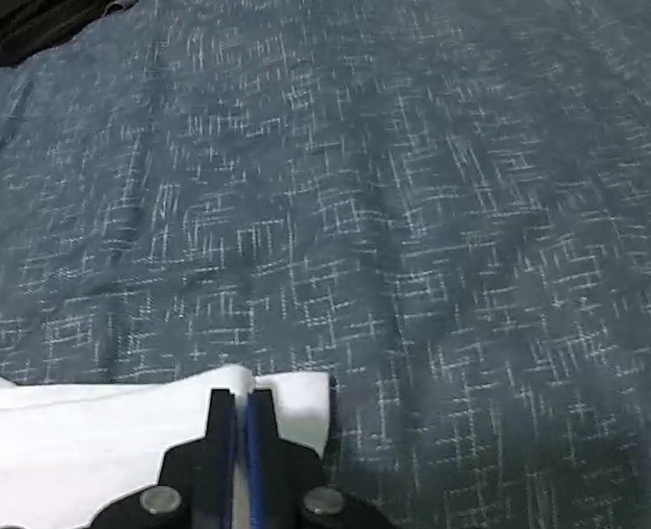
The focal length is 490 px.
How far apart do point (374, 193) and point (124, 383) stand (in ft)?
0.401

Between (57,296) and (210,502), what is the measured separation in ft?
0.484

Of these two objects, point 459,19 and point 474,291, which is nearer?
point 474,291

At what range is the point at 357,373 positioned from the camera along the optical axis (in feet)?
0.517

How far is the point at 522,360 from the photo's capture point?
15.4 centimetres

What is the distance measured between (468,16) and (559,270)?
194 millimetres

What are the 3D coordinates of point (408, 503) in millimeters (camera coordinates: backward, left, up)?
(-132, -27, -69)

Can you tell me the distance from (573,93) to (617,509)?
0.200 m

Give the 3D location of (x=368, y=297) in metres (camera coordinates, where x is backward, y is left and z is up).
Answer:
(-0.174, -0.015, -0.011)

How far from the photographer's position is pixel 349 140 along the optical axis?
221 millimetres

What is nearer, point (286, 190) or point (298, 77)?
point (286, 190)

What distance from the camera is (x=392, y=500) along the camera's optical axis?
133 mm

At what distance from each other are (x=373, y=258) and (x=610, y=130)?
14.5 centimetres

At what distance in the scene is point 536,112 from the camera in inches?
8.79

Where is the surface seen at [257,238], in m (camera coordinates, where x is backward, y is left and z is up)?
(-0.193, 0.027, 0.010)

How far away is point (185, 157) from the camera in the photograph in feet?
0.743

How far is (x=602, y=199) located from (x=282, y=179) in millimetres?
141

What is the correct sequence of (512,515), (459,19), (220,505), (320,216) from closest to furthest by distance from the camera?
(220,505) → (512,515) → (320,216) → (459,19)

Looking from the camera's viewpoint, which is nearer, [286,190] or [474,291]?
[474,291]

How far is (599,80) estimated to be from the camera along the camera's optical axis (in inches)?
9.25

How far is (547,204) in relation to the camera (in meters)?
0.190

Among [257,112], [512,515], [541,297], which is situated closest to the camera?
[512,515]

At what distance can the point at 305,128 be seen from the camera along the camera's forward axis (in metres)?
0.229
